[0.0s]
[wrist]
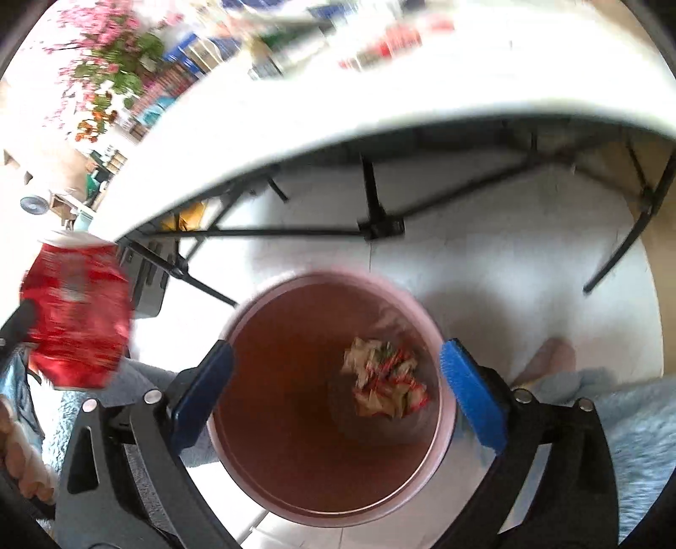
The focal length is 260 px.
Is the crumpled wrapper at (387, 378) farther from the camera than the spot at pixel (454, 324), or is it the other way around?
The spot at pixel (454, 324).
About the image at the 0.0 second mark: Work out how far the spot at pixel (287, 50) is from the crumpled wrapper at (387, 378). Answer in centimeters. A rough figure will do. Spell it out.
Forty-seven centimetres.
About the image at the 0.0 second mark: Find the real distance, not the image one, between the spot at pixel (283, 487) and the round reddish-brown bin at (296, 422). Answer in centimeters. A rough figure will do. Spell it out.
Fourteen centimetres.
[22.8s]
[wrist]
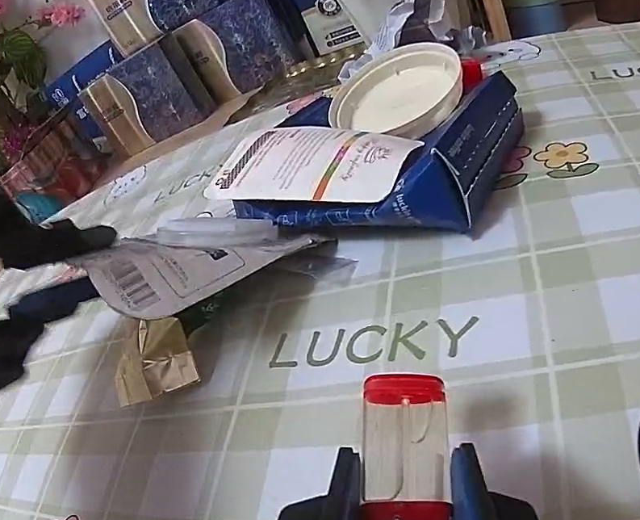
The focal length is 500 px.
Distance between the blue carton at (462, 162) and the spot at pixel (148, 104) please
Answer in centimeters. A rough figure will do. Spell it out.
Seventy-three centimetres.
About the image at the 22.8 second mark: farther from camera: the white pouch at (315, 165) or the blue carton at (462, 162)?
The white pouch.
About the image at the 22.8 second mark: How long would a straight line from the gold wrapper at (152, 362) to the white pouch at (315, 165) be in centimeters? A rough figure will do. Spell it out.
Thirteen centimetres.
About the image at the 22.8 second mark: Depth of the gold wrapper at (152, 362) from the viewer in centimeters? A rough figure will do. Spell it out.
Twenty-three centimetres.
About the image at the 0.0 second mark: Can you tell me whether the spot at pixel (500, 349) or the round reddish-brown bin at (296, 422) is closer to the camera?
The round reddish-brown bin at (296, 422).
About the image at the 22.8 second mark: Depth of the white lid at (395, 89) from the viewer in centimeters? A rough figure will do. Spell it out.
Thirty-two centimetres.
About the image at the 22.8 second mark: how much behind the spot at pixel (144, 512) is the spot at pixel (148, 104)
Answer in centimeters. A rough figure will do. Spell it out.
Sixty-one centimetres.
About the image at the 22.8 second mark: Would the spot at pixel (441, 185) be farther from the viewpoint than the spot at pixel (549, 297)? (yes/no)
Yes.
